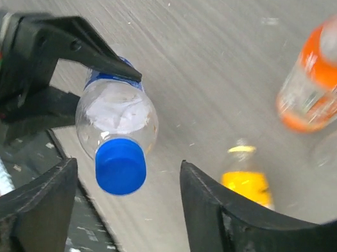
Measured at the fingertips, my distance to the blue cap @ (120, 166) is 0.9 centimeters.
